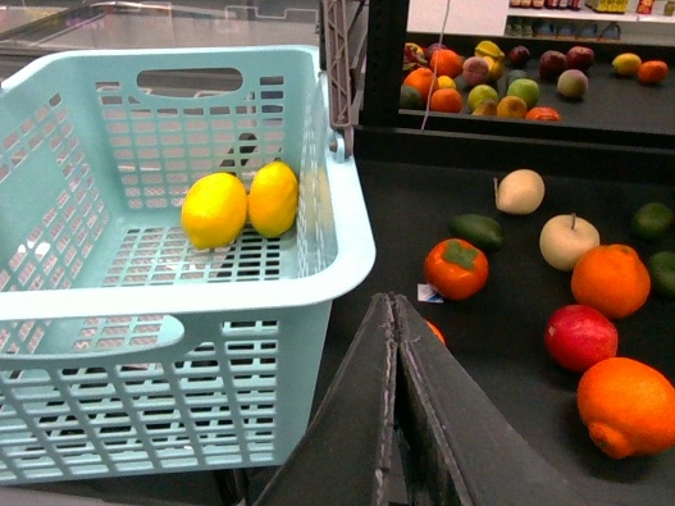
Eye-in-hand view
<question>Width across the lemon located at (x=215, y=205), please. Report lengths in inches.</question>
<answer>2.5 inches.</answer>
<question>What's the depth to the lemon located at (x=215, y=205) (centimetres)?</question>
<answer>50.6 centimetres.</answer>
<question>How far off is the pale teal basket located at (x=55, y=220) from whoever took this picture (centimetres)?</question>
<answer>45.8 centimetres.</answer>
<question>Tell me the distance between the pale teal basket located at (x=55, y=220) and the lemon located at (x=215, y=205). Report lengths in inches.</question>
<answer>5.6 inches.</answer>
